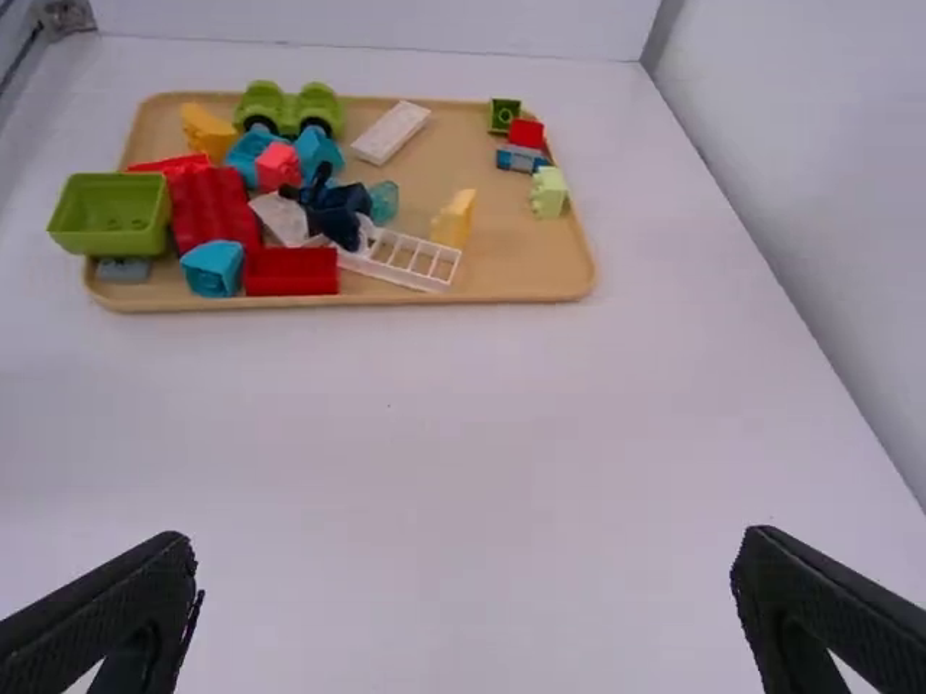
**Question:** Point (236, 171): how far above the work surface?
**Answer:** 31 millimetres

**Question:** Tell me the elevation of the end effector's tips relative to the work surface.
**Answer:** 228 millimetres

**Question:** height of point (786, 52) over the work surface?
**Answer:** 117 millimetres

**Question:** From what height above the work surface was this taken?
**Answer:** 324 millimetres

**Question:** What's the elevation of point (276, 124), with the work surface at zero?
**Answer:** 23 millimetres

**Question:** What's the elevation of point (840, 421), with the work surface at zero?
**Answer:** 0 millimetres

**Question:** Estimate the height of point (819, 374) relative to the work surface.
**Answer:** 0 millimetres

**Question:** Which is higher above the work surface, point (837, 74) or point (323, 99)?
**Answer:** point (837, 74)

